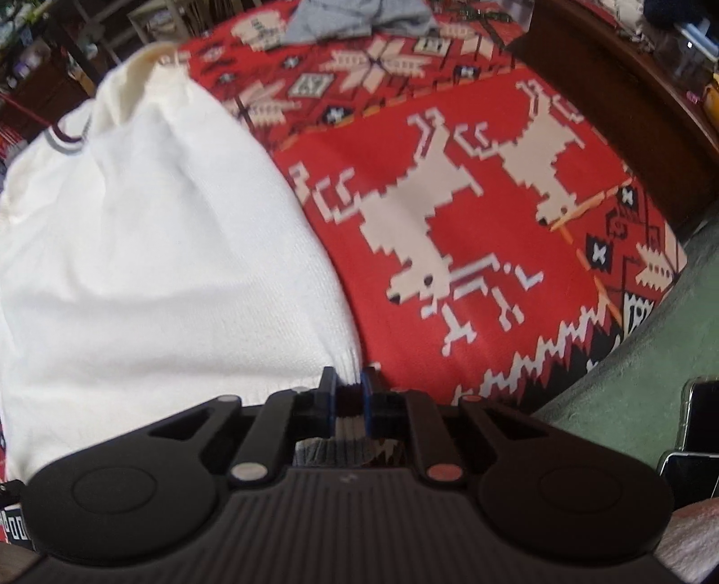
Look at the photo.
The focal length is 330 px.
Is pixel (x=212, y=276) at a shallower depth than the grey garment seen at (x=356, y=17)? Reply YES or NO.
YES.

Give me the range from the camera to pixel (x=133, y=82).
25.7 cm.

Say the depth of pixel (x=259, y=424).
7.4 cm.

ok so pixel (x=93, y=128) and pixel (x=158, y=37), which one is further away from the camera in this shot
Pixel (x=158, y=37).

Depth estimate for pixel (x=218, y=419), please.
7.4 cm.

Where along the depth axis is pixel (x=605, y=351), counting from the camera?
15.8 cm.

